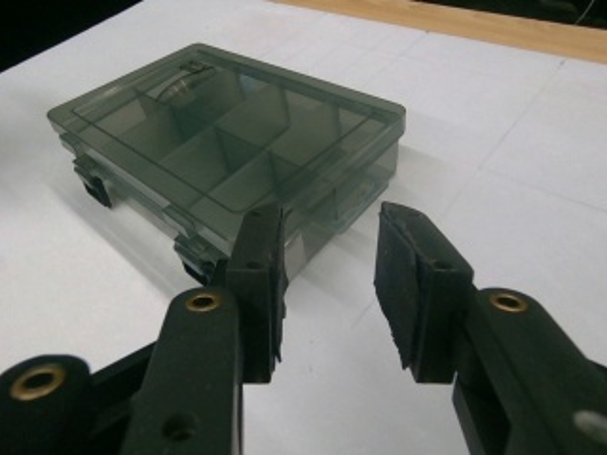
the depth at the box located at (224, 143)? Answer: about 24.7 centimeters
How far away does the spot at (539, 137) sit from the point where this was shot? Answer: about 27.0 centimeters
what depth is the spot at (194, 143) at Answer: about 24.8 centimeters
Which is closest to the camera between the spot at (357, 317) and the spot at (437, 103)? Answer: the spot at (357, 317)
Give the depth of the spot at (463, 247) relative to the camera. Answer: about 22.2 centimeters
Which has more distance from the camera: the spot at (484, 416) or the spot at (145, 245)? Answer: the spot at (145, 245)
